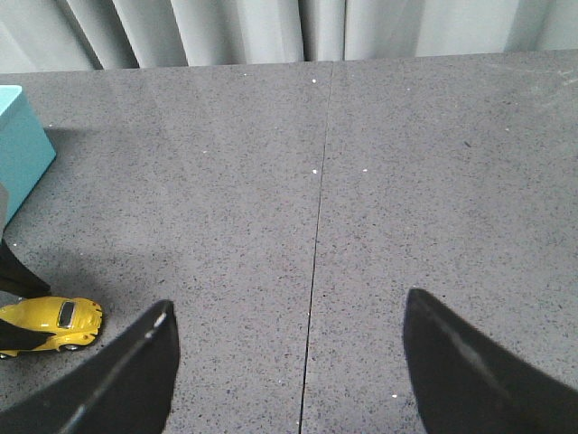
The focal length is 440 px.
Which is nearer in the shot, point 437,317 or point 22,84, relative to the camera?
point 437,317

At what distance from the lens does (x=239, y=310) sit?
0.416 meters

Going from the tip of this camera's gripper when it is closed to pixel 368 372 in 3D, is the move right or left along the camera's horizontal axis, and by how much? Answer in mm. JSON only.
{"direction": "right", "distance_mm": 65}

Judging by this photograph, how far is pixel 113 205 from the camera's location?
52.4cm

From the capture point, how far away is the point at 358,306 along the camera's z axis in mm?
405

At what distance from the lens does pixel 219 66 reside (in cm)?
69.0

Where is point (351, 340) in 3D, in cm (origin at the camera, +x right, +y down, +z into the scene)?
(5.7, 11.5, 38.5)

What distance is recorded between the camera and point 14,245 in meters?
0.502

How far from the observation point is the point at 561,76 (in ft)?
1.895

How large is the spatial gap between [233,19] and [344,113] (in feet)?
0.752

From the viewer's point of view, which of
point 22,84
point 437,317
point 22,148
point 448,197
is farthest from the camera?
point 22,84

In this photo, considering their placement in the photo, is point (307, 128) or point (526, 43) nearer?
point (307, 128)

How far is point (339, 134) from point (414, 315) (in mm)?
470

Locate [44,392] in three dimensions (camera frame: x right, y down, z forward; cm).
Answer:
(-4.0, 3.1, 7.4)

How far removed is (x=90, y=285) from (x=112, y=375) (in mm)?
417

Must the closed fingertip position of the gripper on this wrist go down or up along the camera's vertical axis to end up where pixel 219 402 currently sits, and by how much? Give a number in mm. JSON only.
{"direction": "down", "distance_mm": 128}

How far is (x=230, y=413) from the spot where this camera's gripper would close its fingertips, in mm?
280

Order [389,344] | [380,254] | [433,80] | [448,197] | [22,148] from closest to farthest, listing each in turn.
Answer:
[389,344], [380,254], [448,197], [22,148], [433,80]

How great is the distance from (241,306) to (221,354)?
0.047 metres

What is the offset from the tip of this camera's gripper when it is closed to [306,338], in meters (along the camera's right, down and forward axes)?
(0.015, 0.084, 0.275)

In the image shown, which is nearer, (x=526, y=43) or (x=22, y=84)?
(x=526, y=43)

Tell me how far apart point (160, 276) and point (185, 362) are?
0.098 metres

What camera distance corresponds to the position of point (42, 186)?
558 millimetres

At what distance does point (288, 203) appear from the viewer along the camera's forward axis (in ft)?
1.621

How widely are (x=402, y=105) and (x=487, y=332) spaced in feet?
1.023

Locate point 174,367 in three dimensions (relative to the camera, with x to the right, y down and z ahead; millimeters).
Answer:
(-27, 38, 107)

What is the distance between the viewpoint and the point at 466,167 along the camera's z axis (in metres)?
0.498
